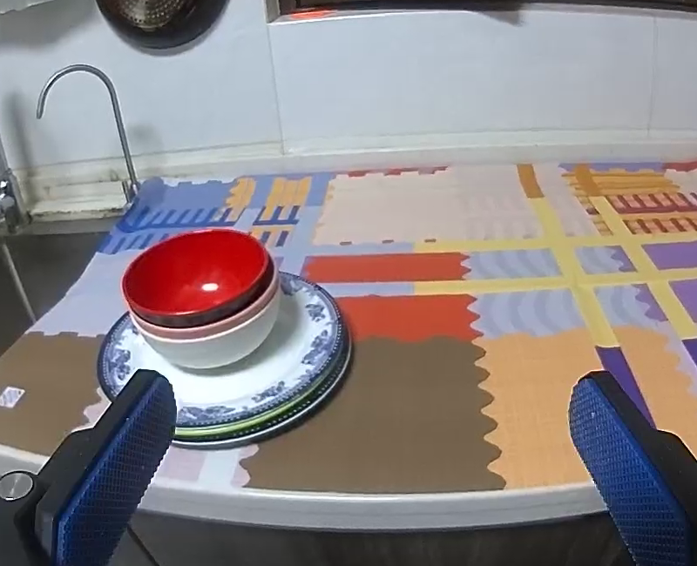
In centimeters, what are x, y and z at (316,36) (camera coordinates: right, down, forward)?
(-4.9, -35.3, 71.4)

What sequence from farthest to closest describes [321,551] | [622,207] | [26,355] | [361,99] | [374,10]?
[361,99] > [374,10] > [622,207] > [26,355] > [321,551]

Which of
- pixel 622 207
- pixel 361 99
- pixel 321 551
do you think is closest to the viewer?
pixel 321 551

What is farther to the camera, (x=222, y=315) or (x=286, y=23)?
(x=286, y=23)

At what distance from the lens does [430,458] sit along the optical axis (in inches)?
14.11

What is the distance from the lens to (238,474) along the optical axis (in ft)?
1.178

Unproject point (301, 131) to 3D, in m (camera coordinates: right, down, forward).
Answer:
(-0.074, -0.230, 0.797)

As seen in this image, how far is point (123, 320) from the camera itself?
19.21 inches

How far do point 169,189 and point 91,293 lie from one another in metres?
0.287

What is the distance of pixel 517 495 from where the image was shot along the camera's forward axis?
0.322 metres

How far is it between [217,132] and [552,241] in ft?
1.741

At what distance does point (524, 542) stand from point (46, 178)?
94.3 centimetres

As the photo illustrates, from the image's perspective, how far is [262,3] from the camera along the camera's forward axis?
0.692 metres

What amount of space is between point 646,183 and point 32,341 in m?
0.835

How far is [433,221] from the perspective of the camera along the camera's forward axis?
662 mm

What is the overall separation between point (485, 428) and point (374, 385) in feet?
0.322

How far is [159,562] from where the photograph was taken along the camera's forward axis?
465mm

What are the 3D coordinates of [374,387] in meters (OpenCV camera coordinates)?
(0.020, 0.084, 0.425)

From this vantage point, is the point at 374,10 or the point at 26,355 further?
the point at 374,10

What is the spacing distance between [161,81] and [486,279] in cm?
58.3

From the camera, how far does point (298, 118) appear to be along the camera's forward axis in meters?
0.786

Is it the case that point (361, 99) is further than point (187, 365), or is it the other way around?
point (361, 99)

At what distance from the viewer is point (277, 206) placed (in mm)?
744
